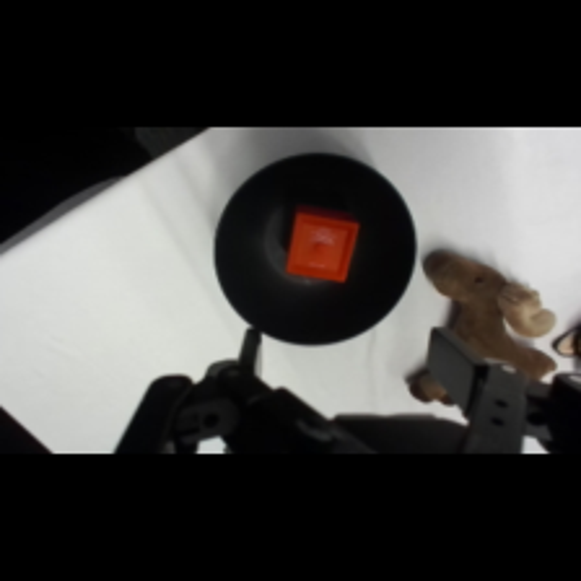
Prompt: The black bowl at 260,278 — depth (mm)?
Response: about 332 millimetres

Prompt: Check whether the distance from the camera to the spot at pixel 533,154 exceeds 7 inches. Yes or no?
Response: yes

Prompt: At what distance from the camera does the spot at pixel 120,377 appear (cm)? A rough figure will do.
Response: about 41 centimetres

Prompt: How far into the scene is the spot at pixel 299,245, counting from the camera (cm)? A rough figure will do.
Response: about 28 centimetres

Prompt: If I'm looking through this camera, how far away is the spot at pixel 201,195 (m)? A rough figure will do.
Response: about 0.31 metres

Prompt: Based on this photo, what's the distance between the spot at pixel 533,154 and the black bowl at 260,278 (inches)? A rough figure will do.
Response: about 11 inches

